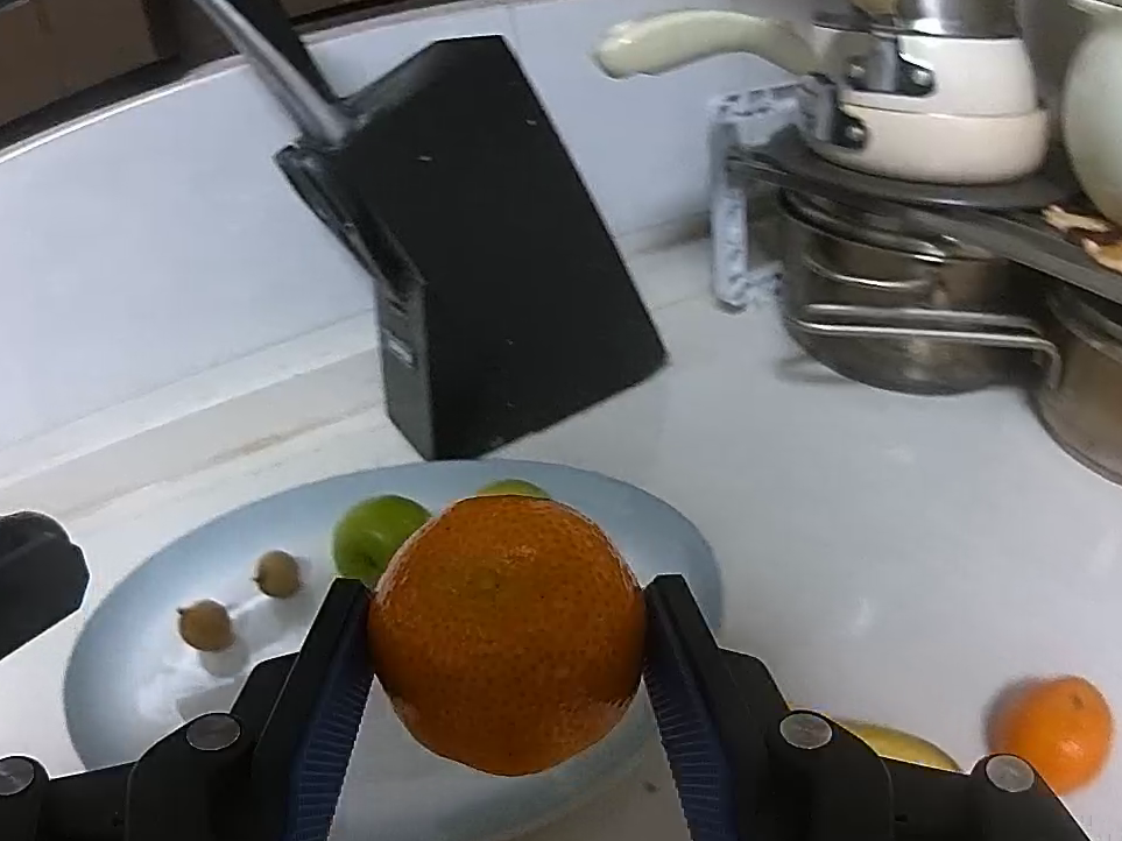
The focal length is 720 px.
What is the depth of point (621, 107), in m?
0.48
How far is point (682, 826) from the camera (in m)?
0.22
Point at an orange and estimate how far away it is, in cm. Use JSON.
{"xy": [508, 636], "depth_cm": 9.8}
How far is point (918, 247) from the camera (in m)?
0.36
